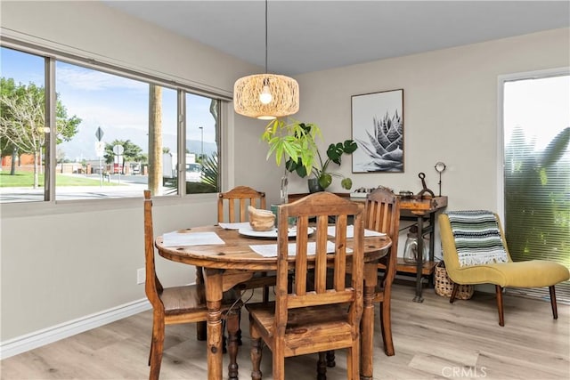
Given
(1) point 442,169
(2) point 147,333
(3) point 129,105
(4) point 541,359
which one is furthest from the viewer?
(1) point 442,169

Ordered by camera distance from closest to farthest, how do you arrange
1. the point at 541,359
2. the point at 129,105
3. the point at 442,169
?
the point at 541,359
the point at 129,105
the point at 442,169

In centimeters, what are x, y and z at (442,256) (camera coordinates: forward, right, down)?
(377, 160, 68)

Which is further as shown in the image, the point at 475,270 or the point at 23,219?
the point at 475,270

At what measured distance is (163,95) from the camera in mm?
3422

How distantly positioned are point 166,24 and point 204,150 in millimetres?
1223

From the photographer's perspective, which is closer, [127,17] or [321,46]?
[127,17]

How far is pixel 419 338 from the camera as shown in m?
2.51

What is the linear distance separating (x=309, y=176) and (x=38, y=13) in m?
3.07

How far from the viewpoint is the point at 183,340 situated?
2.50 meters

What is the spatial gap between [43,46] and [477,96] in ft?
11.9

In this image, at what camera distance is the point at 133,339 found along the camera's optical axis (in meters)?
2.52

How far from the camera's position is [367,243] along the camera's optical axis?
2004mm

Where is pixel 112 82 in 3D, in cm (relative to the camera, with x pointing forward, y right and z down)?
(298, -139, -87)

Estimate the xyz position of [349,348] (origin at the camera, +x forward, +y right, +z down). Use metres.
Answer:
(1.67, 0.29, 0.71)

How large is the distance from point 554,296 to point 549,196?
966 mm

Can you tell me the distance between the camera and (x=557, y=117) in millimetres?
3322

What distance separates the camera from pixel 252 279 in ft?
7.79

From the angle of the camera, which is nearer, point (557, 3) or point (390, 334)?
point (390, 334)

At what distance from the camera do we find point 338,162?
4246 millimetres

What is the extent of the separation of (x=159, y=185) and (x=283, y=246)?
87.8 inches

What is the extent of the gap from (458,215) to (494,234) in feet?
1.12

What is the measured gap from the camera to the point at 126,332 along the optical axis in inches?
104
